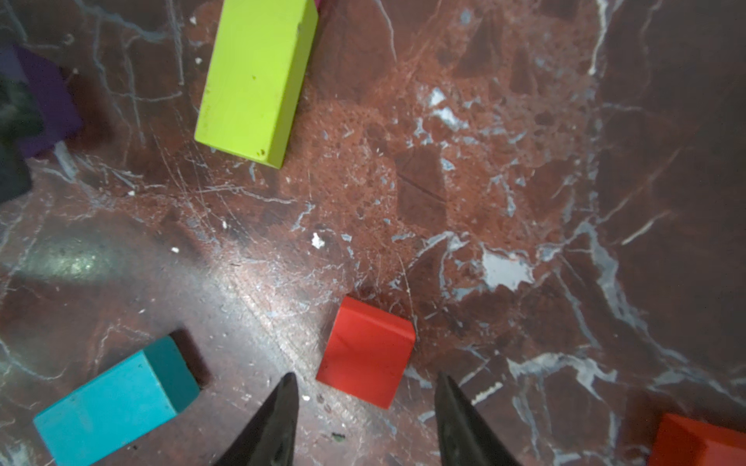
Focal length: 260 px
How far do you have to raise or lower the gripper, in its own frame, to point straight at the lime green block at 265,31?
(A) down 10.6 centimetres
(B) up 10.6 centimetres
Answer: (B) up 10.6 centimetres
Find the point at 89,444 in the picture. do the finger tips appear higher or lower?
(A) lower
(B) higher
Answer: (B) higher
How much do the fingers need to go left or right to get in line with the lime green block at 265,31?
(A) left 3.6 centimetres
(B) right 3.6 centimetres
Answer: (A) left 3.6 centimetres
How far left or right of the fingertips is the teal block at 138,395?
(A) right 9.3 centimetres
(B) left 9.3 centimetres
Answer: (B) left 9.3 centimetres
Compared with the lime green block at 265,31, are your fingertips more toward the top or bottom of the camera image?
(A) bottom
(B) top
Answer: (A) bottom
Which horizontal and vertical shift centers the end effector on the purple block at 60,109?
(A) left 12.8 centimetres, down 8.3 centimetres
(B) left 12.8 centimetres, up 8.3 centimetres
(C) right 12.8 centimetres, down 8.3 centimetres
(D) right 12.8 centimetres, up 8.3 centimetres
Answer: (B) left 12.8 centimetres, up 8.3 centimetres
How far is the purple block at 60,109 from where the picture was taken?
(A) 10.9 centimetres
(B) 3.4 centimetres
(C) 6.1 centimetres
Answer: (A) 10.9 centimetres
